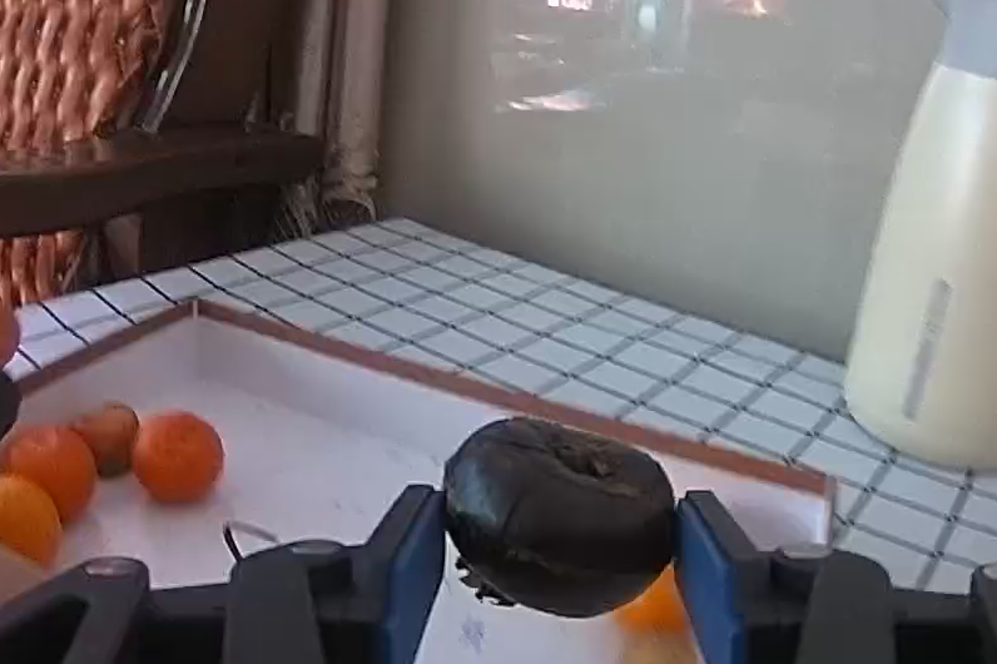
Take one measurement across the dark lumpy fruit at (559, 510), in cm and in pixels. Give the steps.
Physical span ≈ 2.9 cm
Edges: (532, 607), (581, 433)
Span in pixels = √((581 - 532)² + (607 - 433)²) = 181 px
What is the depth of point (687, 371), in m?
0.588
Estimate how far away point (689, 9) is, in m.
0.688
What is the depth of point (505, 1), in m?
0.778
